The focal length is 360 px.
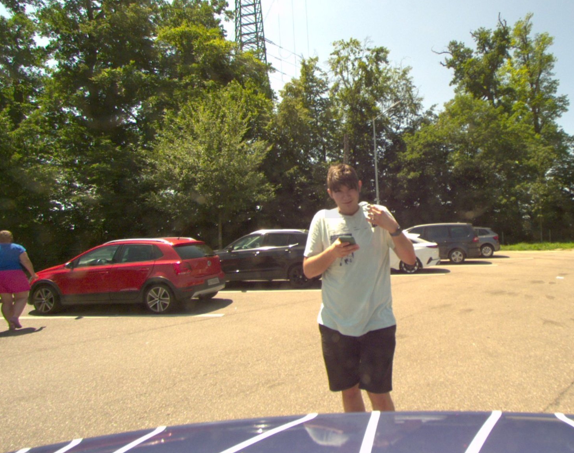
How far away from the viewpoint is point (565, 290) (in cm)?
741

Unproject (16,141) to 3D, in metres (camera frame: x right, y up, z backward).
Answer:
(-8.80, 2.91, -15.08)

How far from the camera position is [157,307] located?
7.56m

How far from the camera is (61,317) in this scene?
8913 millimetres

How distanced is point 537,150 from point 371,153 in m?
12.7

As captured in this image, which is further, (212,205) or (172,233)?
(172,233)

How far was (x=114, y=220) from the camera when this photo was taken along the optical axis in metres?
22.8

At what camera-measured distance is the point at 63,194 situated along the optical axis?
23.8m

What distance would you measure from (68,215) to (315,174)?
14.1 meters

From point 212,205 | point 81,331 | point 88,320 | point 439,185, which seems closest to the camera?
point 81,331

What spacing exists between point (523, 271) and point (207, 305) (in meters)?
10.2

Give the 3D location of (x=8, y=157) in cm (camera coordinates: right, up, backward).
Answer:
(-887, 229, -1480)

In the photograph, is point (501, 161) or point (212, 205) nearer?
point (212, 205)

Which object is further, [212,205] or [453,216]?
[453,216]

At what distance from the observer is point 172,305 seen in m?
7.51

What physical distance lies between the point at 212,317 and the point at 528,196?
90.1ft

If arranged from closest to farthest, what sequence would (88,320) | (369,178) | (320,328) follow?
(320,328) < (88,320) < (369,178)

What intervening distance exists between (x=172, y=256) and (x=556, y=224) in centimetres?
3561

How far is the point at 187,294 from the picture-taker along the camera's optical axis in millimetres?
7596

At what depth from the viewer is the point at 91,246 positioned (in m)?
23.0

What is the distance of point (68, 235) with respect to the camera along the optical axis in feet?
73.6

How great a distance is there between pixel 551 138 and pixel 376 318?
3720cm

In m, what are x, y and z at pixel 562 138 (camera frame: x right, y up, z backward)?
(26.37, 8.55, -29.07)
